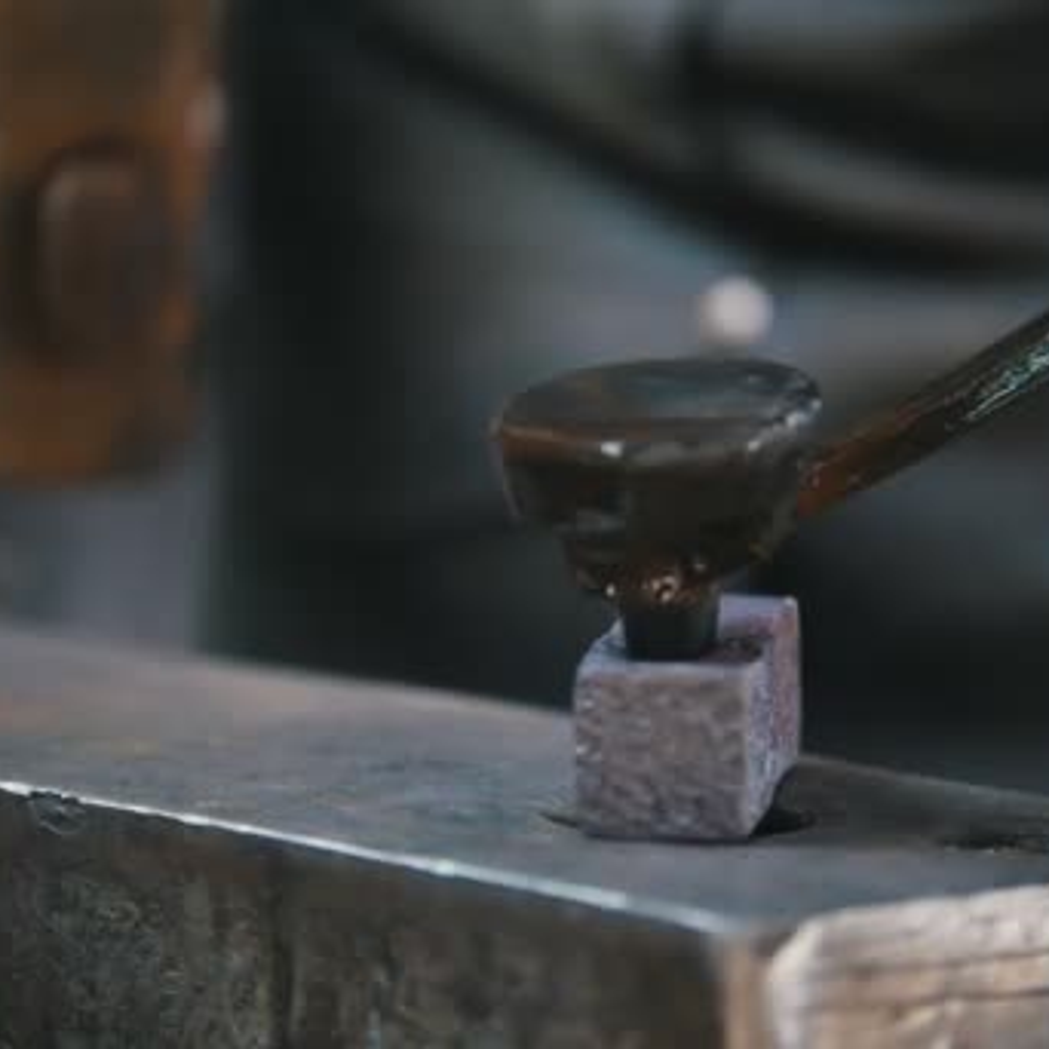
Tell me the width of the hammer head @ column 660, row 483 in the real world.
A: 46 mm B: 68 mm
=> A
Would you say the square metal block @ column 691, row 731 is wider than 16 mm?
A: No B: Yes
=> B
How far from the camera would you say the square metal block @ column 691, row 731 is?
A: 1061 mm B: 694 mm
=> B
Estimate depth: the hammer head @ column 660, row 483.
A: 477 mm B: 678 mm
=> B
